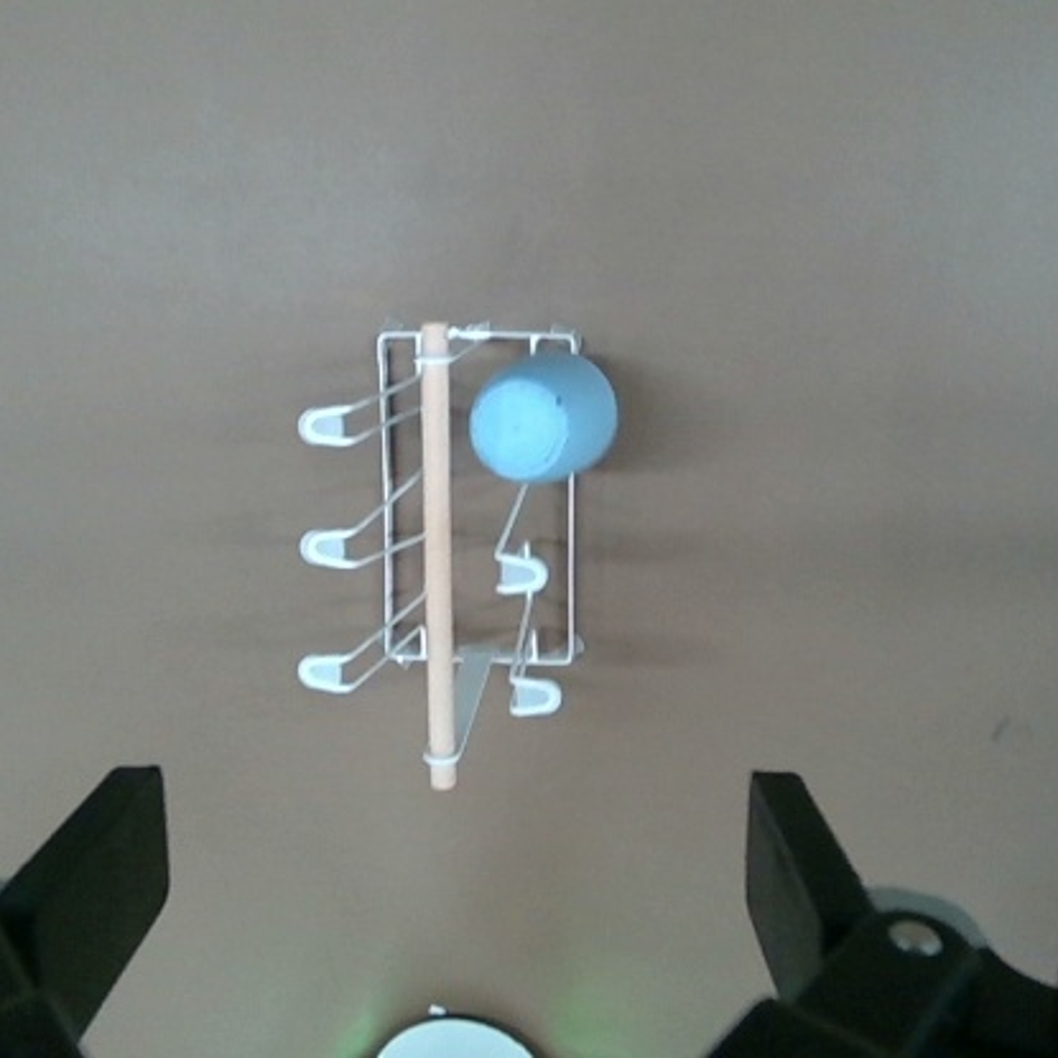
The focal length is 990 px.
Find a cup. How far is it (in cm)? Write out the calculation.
Pixel: (544, 416)
Edges: (544, 353), (544, 483)
Size in the image = 483 - 353 = 130 px
Real size ≈ 7.2 cm
Distance from the camera = focal length · real size / size in the image = 990 · 7.2 / 130 = 54.8 cm
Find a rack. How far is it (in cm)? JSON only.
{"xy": [439, 546], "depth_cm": 51.4}
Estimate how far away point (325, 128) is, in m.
0.656
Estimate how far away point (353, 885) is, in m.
0.752
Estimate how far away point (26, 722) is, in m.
0.755
